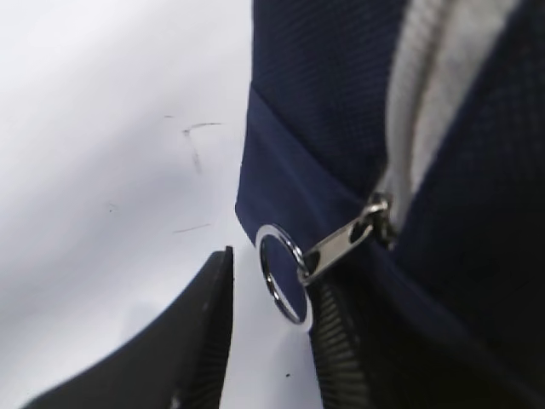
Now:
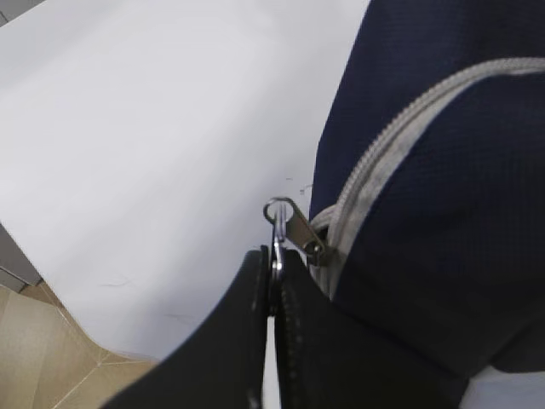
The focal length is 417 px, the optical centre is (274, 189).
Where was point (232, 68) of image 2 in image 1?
out of view
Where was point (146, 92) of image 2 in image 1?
out of view
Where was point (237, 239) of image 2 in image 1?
[84, 199]
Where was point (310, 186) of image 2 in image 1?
[198, 126]
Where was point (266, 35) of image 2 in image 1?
out of view
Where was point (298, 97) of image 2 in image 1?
[185, 22]
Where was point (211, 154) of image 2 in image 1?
[55, 86]
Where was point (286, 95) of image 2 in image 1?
[169, 19]
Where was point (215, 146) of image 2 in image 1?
[61, 77]
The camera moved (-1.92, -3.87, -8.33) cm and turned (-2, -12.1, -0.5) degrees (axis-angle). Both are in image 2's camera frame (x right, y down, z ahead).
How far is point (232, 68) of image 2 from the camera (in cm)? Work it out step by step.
Match in image 1: out of view, so can't triangulate
Depth ≈ 39.2 cm
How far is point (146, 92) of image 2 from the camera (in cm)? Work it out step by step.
Match in image 1: out of view, so can't triangulate
Depth ≈ 39.3 cm
